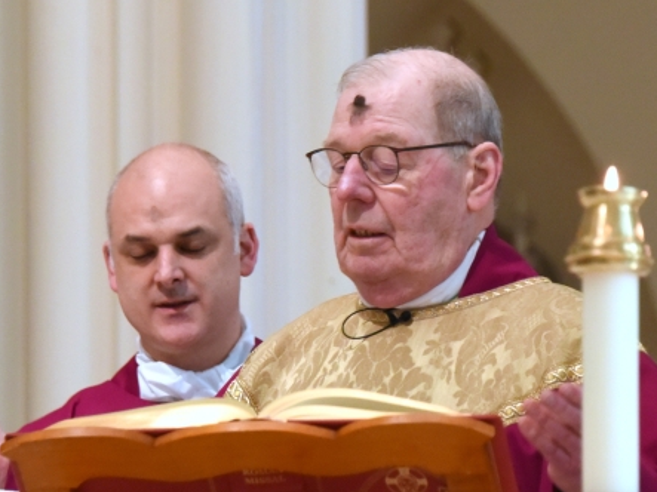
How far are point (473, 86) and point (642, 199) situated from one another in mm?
4533

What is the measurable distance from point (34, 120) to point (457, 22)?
7.99 metres

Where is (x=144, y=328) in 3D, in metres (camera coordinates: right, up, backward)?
(-0.45, -0.20, -10.75)

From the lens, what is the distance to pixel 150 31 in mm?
13164

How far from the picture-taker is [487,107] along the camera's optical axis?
29.9 feet

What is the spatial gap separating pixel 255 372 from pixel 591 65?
10928mm

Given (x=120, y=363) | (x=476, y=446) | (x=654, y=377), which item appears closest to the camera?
(x=476, y=446)

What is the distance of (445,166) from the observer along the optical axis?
350 inches

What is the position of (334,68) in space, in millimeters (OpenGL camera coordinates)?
(17, 522, -13057)

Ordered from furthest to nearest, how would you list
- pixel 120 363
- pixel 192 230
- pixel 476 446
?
pixel 120 363 → pixel 192 230 → pixel 476 446

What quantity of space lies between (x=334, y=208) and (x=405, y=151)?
18cm

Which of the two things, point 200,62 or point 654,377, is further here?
point 200,62

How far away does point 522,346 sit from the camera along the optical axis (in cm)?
874

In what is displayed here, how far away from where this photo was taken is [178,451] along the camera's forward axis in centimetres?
569

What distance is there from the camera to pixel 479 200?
900 cm

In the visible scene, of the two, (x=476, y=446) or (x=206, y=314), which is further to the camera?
(x=206, y=314)

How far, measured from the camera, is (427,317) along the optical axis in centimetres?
915

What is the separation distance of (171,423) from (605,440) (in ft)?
5.41

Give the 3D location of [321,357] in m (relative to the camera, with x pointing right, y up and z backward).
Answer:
(-0.02, -0.24, -9.36)

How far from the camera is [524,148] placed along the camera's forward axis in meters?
21.5

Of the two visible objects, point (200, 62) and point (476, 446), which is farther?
point (200, 62)

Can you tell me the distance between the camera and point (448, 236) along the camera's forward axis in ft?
29.6

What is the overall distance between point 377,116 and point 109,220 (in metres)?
2.18
